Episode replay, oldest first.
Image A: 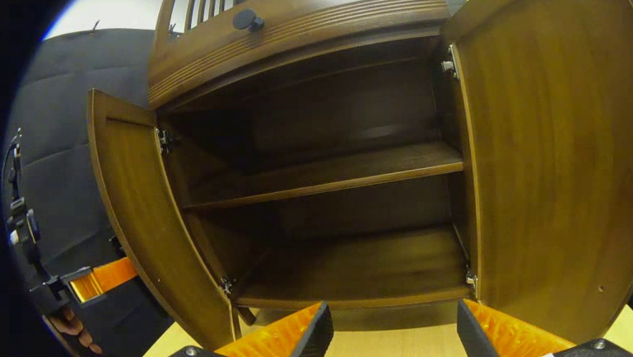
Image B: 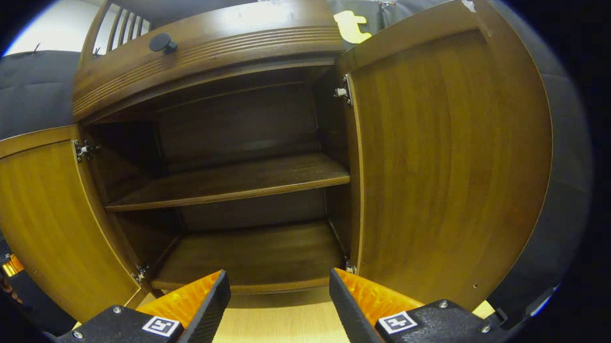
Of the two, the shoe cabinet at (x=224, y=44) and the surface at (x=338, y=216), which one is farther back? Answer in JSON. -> {"answer": "surface at (x=338, y=216)"}
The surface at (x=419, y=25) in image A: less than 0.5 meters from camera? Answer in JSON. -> {"answer": true}
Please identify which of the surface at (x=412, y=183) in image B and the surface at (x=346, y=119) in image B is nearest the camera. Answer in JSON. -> {"answer": "surface at (x=412, y=183) in image B"}
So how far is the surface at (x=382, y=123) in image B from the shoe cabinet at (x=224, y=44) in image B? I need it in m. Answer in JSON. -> {"answer_m": 0.265}
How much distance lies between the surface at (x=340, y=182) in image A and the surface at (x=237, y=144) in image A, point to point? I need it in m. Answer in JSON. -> {"answer_m": 0.444}
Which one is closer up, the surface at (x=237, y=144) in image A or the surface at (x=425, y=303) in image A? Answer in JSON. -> {"answer": "surface at (x=425, y=303) in image A"}
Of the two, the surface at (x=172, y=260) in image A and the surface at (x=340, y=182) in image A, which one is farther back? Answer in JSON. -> {"answer": "surface at (x=172, y=260) in image A"}
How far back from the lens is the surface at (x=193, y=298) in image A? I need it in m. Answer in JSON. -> {"answer_m": 0.479}
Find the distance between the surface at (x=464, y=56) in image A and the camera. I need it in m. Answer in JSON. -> {"answer_m": 0.246}
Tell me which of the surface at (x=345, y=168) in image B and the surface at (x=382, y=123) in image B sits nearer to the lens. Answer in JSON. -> {"answer": "surface at (x=382, y=123) in image B"}
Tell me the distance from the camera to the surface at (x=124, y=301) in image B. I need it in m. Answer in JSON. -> {"answer_m": 0.262}
